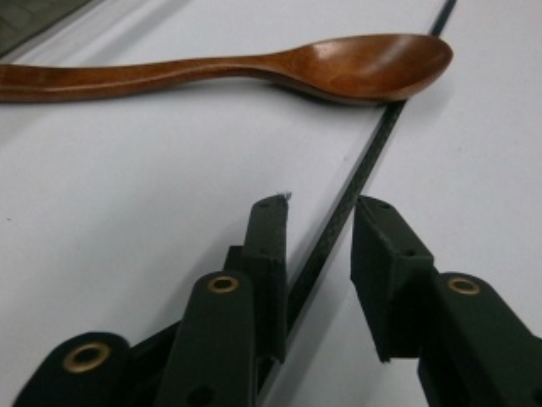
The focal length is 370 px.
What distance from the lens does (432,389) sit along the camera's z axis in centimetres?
6.3

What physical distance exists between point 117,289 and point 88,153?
0.05m

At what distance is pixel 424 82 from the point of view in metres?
0.14

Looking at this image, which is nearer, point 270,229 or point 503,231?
point 270,229

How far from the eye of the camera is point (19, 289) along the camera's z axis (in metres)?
0.11

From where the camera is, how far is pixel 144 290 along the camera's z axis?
0.12 m

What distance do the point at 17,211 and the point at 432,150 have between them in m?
0.15

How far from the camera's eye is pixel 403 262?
70 millimetres

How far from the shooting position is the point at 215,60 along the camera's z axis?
14.6cm

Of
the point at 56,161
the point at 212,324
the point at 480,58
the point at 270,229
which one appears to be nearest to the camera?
the point at 212,324

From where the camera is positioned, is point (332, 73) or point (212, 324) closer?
point (212, 324)

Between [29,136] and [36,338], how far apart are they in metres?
0.07

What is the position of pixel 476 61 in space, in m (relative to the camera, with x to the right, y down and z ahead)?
(0.098, -0.067, 0.169)

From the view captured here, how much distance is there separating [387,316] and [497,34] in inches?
6.94

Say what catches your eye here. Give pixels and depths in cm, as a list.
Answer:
- spoon [268,70]: 14.4 cm
- chopstick [353,180]: 13.6 cm

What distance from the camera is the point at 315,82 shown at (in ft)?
0.47

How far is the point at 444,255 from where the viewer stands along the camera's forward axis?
0.408 feet

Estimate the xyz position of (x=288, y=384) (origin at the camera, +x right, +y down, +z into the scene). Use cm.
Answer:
(0.5, 5.2, 10.5)
